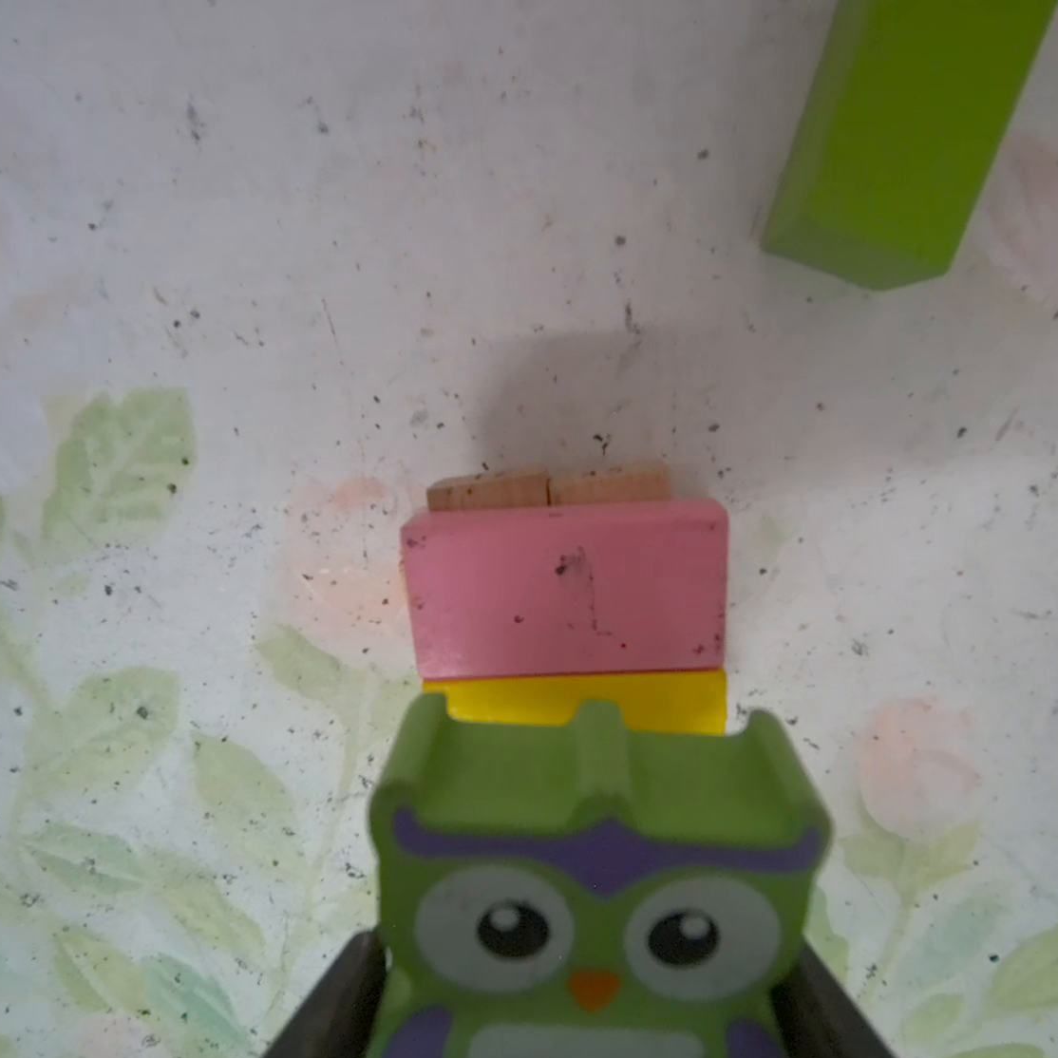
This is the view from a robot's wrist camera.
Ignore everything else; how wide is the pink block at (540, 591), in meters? 0.029 m.
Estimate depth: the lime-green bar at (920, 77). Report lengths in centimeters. 10.6 cm.
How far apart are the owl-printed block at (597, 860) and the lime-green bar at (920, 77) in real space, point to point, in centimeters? 12.7 cm.
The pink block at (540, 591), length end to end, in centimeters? 5.9 cm.
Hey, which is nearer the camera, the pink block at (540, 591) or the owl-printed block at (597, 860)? The owl-printed block.
